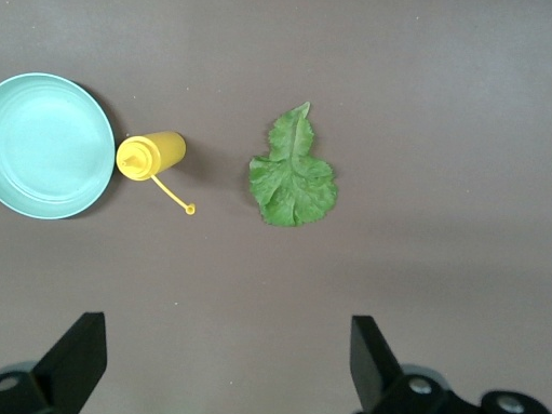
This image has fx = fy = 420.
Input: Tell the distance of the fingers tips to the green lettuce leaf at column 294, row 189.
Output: 16in
